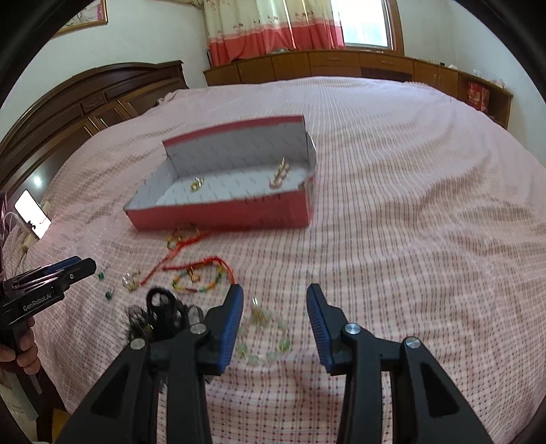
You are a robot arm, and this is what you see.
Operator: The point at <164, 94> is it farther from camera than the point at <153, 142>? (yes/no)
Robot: yes
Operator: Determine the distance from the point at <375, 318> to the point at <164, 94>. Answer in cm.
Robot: 180.0 centimeters
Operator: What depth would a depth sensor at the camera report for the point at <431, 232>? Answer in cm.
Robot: 19.4 centimeters
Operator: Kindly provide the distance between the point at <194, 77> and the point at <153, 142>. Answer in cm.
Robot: 184.7 centimeters
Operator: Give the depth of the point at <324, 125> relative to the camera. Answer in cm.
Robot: 43.5 centimeters
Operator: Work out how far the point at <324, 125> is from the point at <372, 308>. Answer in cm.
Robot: 42.9 centimeters
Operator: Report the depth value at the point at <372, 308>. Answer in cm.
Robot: 15.8 centimeters
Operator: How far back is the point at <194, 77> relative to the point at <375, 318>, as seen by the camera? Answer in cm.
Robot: 151.6 centimeters
